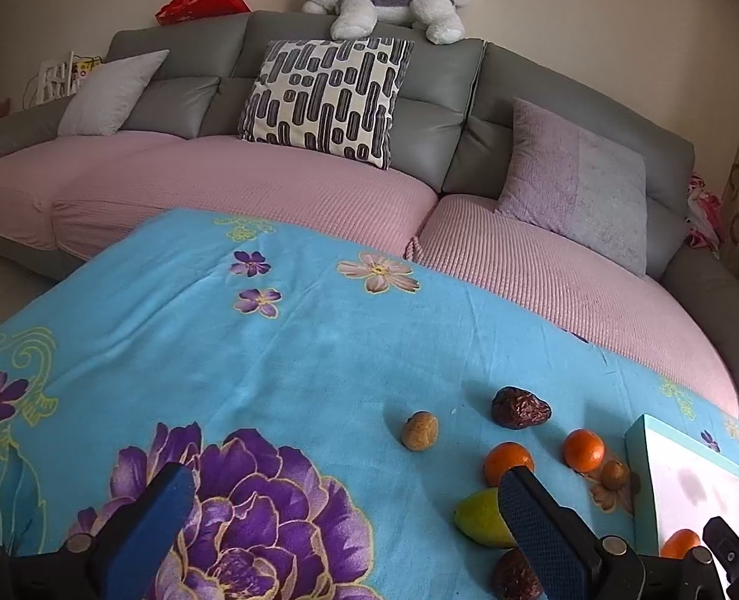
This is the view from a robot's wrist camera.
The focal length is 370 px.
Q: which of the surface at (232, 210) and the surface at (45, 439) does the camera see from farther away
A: Of the surface at (232, 210) and the surface at (45, 439), the one farther from the camera is the surface at (232, 210).
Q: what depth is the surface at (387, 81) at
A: The image puts the surface at (387, 81) at a depth of 32.0 in.
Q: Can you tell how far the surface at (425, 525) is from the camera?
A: From the lens, the surface at (425, 525) is about 7.0 in away.
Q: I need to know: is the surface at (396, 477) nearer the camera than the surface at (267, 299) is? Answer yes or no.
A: yes
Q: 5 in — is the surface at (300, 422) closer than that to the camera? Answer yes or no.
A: no
